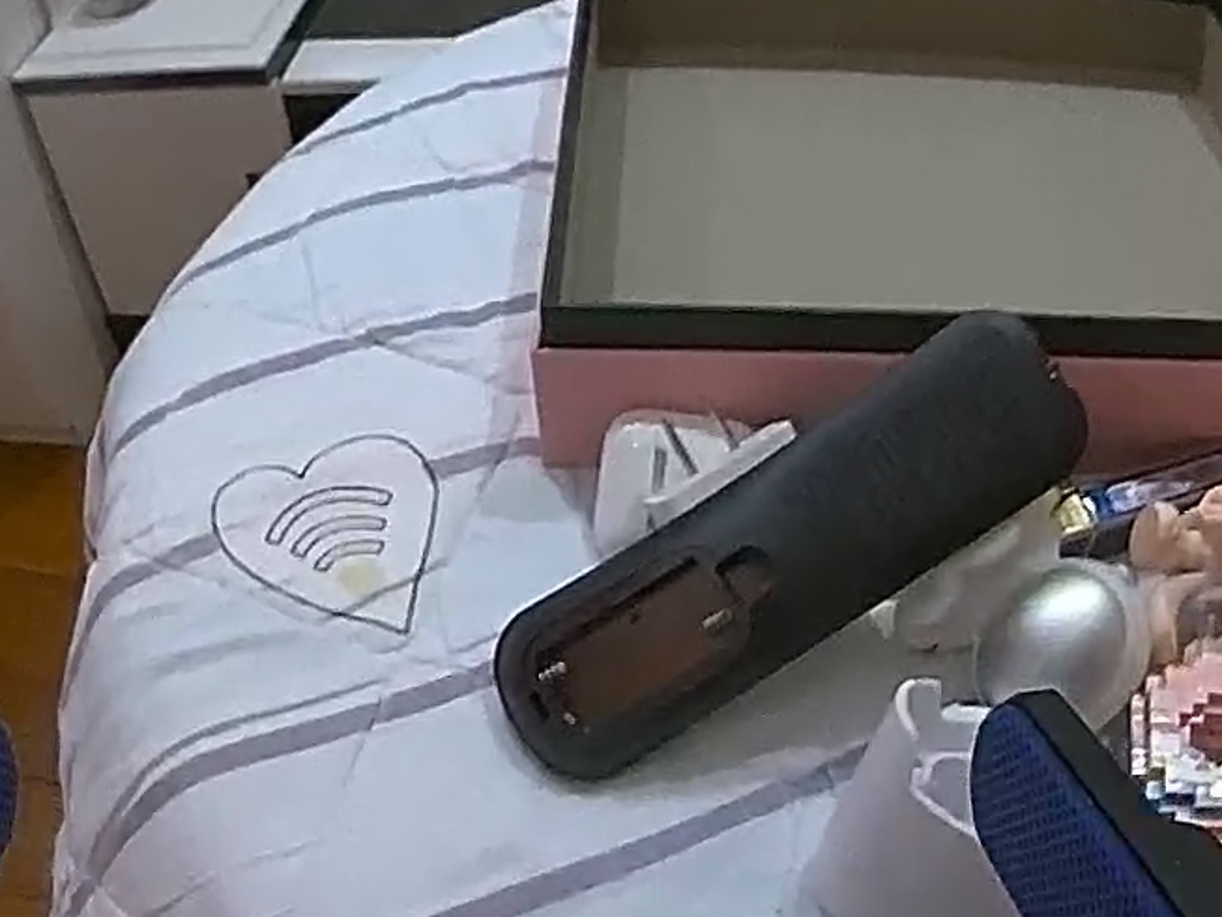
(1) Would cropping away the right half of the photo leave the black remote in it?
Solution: no
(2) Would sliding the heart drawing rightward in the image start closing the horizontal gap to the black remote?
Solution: yes
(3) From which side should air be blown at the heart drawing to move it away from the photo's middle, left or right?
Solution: right
